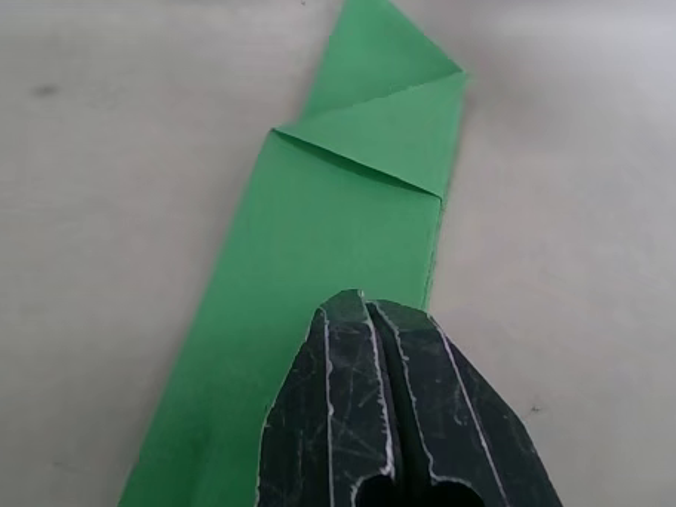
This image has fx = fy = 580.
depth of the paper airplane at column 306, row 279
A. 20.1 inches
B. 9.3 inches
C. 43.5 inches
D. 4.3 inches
D. 4.3 inches
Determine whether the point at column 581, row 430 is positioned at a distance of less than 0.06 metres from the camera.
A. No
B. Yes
A. No
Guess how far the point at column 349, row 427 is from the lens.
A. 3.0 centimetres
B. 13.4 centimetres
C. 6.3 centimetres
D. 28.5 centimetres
C. 6.3 centimetres
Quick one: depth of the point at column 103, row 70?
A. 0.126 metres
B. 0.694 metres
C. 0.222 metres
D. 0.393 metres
A. 0.126 metres
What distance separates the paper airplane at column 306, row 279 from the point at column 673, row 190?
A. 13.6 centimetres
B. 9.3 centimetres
B. 9.3 centimetres
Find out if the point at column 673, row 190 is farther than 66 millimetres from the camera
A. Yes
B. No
A. Yes
